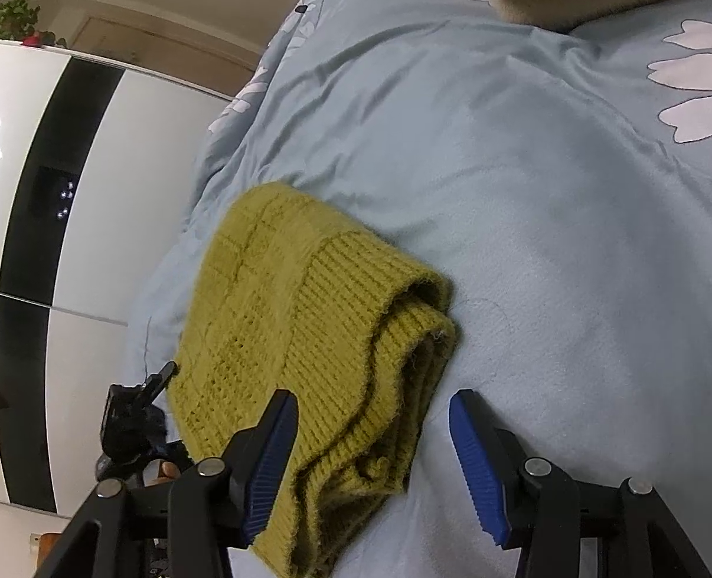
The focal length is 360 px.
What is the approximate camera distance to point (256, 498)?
0.079m

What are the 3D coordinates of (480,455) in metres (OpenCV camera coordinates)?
(0.033, 0.044, 0.085)

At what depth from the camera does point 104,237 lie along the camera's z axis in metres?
1.080

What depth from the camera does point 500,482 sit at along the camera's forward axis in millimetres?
71

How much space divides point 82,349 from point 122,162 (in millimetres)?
707

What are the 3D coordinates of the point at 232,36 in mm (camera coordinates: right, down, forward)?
(-949, -1926, 2147)

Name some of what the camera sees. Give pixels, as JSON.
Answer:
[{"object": "pale blue duvet", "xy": [569, 239]}, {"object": "folded olive-green knitted sweater", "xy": [292, 299]}]

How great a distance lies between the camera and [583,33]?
137 mm

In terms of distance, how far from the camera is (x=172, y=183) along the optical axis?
3.956ft

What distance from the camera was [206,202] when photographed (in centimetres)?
72.8

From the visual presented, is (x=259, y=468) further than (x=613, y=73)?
No

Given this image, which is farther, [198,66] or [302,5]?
[198,66]

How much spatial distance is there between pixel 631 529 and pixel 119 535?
0.114m

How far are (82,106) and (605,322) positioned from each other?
158.3 centimetres

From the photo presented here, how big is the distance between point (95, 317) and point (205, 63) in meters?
2.223

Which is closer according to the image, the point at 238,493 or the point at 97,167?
the point at 238,493

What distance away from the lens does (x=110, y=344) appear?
3.668 ft

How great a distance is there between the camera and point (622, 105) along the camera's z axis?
0.118 meters
